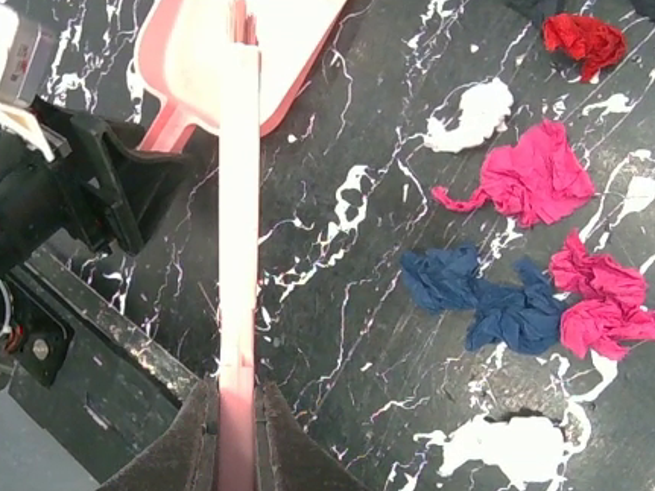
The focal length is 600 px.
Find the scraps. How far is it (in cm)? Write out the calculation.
Location: (534, 181)
Edge pixels: (492, 150), (535, 224)
Apparent span = sqrt((535 - 492)^2 + (224 - 150)^2) = 86 px
True span: about 4.7 cm
Distance = focal length * true span / apparent span = 600 * 4.7 / 86 = 32.8 cm
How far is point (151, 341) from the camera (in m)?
0.502
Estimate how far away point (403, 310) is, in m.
0.378
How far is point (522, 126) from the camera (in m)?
0.332
